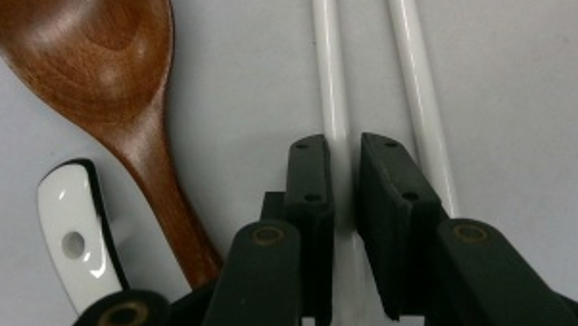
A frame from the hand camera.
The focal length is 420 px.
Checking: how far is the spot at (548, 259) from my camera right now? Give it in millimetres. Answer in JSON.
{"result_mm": 113}
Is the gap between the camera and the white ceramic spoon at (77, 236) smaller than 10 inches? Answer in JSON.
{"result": true}
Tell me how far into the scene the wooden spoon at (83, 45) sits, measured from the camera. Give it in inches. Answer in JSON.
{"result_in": 3.9}
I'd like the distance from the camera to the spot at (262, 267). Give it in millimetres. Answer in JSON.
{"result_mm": 61}
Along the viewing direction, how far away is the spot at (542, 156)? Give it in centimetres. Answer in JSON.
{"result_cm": 10.9}
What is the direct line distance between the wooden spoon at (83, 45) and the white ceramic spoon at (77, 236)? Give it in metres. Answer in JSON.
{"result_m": 0.049}
